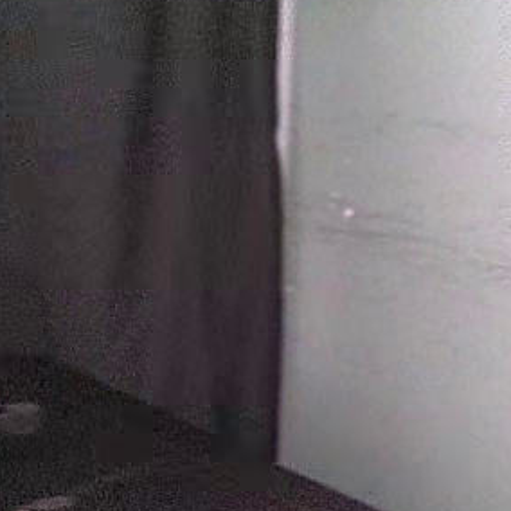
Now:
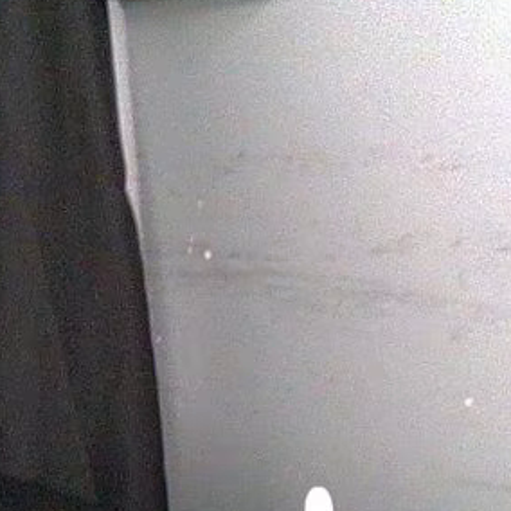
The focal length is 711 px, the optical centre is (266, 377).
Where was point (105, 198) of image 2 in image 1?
[255, 148]
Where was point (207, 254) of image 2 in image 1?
[348, 212]
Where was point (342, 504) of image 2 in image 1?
[449, 471]
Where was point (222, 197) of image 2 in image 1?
[370, 155]
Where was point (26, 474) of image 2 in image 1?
[154, 399]
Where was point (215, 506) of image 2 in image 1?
[323, 454]
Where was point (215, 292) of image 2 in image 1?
[350, 249]
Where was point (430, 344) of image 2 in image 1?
out of view
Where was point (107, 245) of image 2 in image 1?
[253, 193]
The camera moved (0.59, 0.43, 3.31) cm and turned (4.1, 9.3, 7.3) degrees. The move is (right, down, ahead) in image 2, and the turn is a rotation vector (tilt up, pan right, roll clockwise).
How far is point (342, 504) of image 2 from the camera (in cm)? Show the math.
Same point in image 1: (449, 471)
Lens distortion: small
Without the rotation = (449, 471) rotated by (-4.1, -9.3, -7.3) degrees = (345, 503)
Parallax in x = 345 − 342 = 3 px, too small to triangulate
Estimated depth ≈ 85.6 cm
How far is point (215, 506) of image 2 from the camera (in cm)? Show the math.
Same point in image 1: (323, 454)
Lens distortion: small
Without the rotation = (323, 454) rotated by (-4.1, -9.3, -7.3) degrees = (220, 505)
Parallax in x = 220 − 215 = 5 px, too small to triangulate
Estimated depth ≈ 96.4 cm
